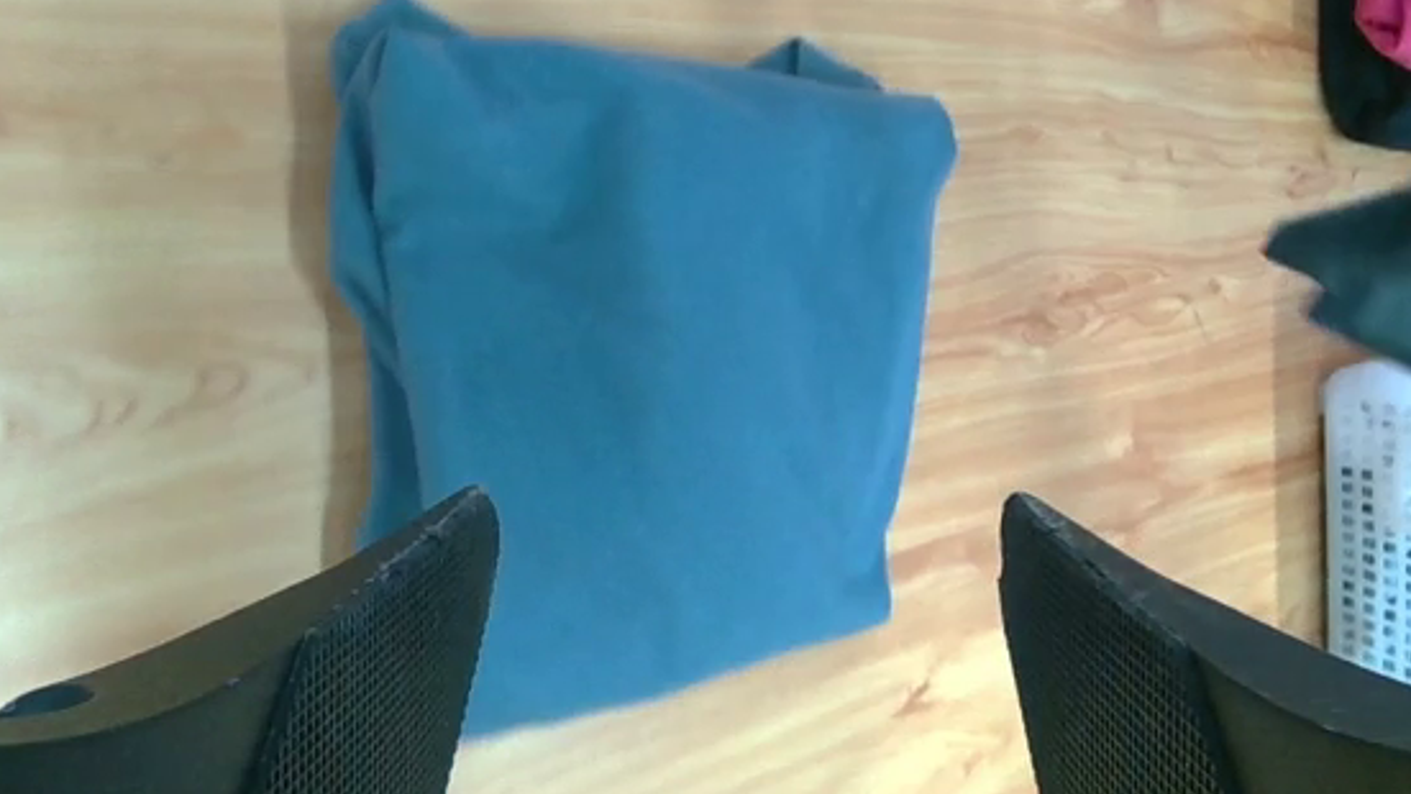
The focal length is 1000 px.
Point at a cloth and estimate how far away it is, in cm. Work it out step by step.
Location: (636, 277)
Edges: (566, 715), (649, 56)
Size in the image = √((649 − 566)² + (715 − 56)²) = 664 px
Real size ≈ 20.7 cm
Distance = focal length × real size / size in the image = 1000 × 20.7 / 664 = 31.2 cm
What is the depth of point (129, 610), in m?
0.28
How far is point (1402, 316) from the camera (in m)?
0.23
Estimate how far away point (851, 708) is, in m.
0.43
